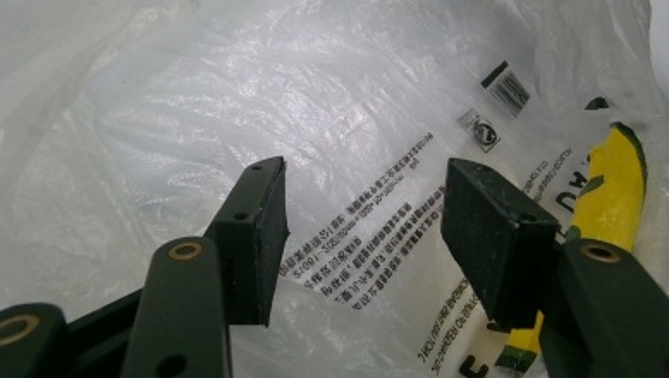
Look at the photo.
Camera distance of point (236, 248)? Answer: 0.074 metres
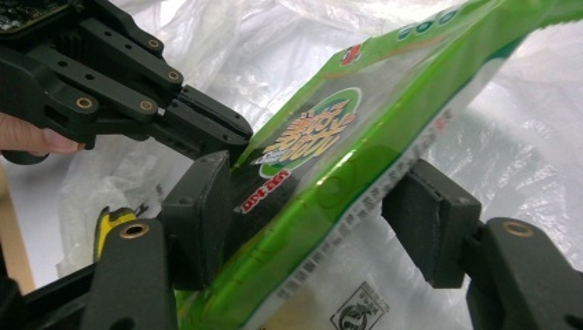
Camera distance of point (468, 124)? Answer: 0.138 metres
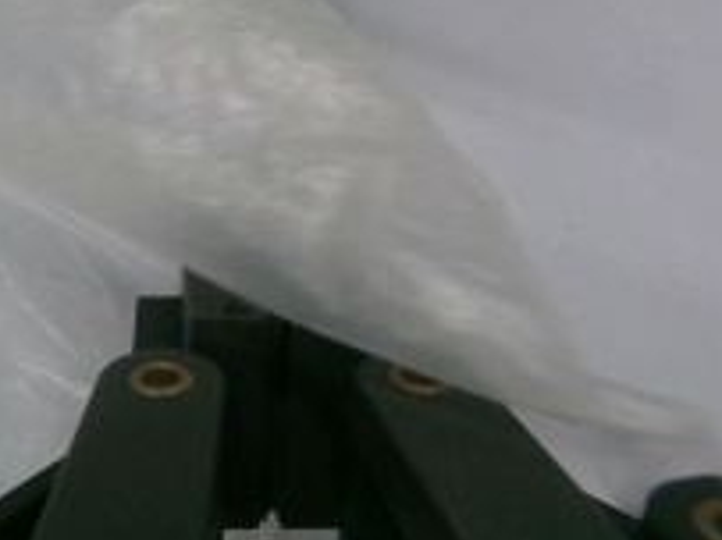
Camera distance of point (677, 303)? Answer: 0.116 metres
